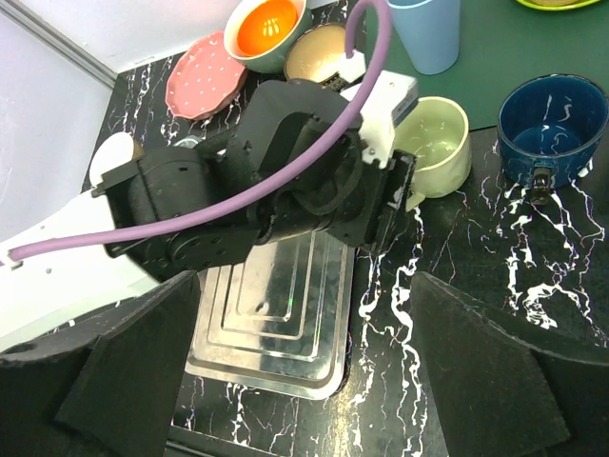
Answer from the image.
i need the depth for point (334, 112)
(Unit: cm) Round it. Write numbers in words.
Twenty-two centimetres.
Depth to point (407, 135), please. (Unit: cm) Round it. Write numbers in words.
Forty-four centimetres.
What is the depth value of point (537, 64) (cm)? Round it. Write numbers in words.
Forty-five centimetres.
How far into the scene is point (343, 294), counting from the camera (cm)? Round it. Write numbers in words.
Forty-six centimetres.
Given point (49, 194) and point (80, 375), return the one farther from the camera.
Point (49, 194).
